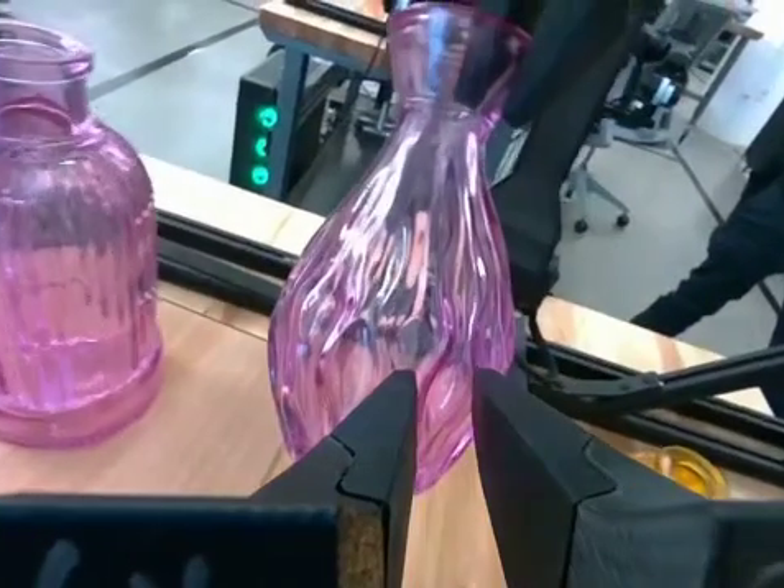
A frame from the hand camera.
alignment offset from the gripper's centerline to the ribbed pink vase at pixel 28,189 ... Left: 10.7 centimeters, up: 3.6 centimeters
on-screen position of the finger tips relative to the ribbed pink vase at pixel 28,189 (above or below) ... Below
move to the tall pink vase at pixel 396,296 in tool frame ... Left: 1.1 centimeters, up: 1.7 centimeters, forward: 1.2 centimeters
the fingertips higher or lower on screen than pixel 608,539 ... Higher
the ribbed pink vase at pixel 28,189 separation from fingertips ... 12.0 centimeters
